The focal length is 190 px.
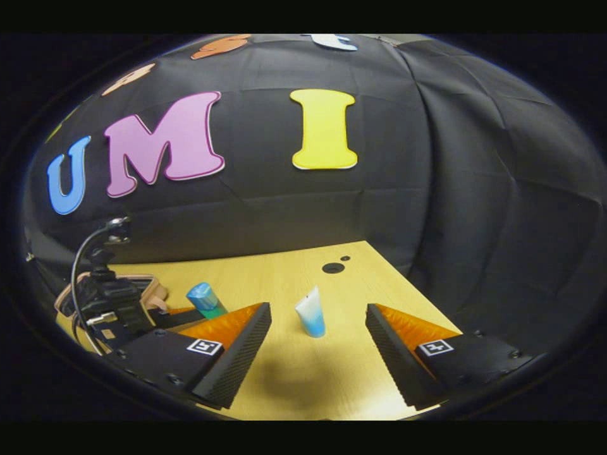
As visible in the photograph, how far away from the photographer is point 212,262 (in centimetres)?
48.2

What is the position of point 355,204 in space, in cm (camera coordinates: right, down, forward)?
(13.6, -7.0, 49.0)

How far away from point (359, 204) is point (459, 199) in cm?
33.5

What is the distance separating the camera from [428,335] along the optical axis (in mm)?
71

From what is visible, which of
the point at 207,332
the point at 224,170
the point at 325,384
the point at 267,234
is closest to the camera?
the point at 207,332

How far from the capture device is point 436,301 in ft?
1.770

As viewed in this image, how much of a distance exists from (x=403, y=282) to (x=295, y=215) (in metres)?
0.309

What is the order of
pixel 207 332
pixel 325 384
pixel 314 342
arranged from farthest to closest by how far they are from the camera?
1. pixel 314 342
2. pixel 325 384
3. pixel 207 332

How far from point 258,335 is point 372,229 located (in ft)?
1.630

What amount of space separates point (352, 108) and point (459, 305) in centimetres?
80.3

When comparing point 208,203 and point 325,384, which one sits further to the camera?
point 208,203

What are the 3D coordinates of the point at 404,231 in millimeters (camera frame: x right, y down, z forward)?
(329, 10, 565)

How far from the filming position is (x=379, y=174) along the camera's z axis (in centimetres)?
45.5

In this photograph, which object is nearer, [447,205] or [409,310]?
[409,310]

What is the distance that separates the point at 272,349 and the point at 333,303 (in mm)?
145

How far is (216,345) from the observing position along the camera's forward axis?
2.58 inches

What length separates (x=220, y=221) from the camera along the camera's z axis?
0.451 metres

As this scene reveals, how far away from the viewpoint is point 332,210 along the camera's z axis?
489 mm

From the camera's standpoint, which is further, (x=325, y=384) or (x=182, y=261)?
(x=182, y=261)

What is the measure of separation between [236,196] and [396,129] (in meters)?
0.450

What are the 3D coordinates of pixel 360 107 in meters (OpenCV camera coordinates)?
(0.130, -0.337, 0.352)

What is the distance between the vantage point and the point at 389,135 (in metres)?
0.399

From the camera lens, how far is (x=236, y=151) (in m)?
0.368
